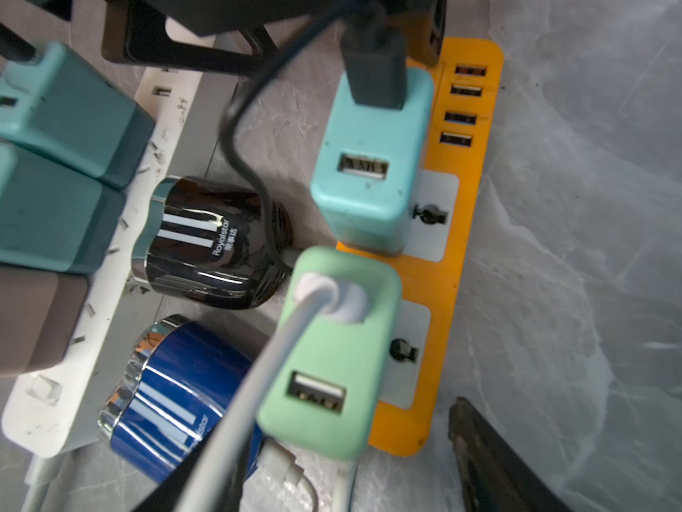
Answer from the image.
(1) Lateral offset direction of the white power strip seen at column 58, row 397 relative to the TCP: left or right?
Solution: left
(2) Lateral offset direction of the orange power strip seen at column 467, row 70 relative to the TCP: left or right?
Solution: right
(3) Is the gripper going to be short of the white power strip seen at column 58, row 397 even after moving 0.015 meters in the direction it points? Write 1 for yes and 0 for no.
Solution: 1
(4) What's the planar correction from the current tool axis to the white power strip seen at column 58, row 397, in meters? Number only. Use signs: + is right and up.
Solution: -0.135, -0.027
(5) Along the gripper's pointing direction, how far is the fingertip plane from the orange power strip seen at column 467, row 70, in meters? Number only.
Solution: 0.082
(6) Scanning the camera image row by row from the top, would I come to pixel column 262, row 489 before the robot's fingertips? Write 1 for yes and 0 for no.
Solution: 0
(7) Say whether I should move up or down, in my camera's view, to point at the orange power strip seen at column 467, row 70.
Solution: up
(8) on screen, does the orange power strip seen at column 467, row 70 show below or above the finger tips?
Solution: above
